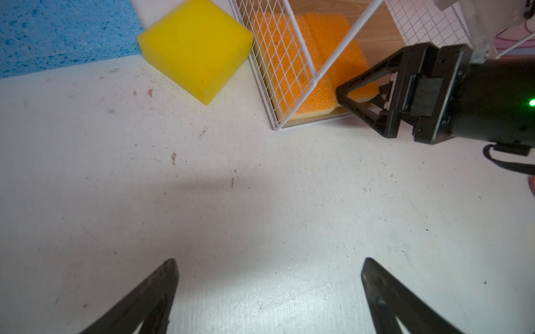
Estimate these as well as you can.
Which sits closer to the frame's left border: the orange rectangular foam sponge at (x=329, y=27) or the yellow sponge at (x=197, y=44)?
The yellow sponge
Going sideways from the left border of the picture to the yellow sponge at (x=197, y=44), would the path cross the blue sponge at (x=54, y=34)'s horizontal position?
Yes
If you set aside whichever of the blue sponge at (x=54, y=34) and the orange rectangular foam sponge at (x=329, y=27) is farther from the camera, is the blue sponge at (x=54, y=34) what remains?
Yes
If the robot clears objects from left to right in the image, which does it pick first, the blue sponge at (x=54, y=34) or the orange rectangular foam sponge at (x=329, y=27)?
The blue sponge
